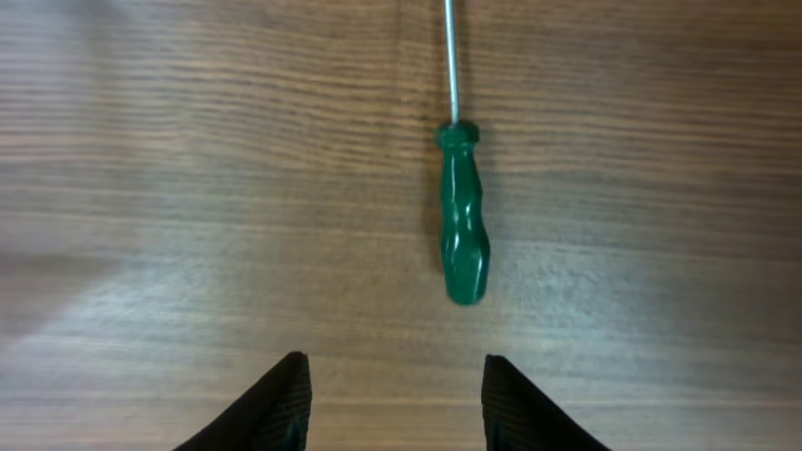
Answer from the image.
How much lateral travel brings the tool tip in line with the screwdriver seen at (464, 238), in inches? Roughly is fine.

Right 1 in.

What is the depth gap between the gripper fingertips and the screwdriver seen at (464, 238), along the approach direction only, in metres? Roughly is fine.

0.06 m.

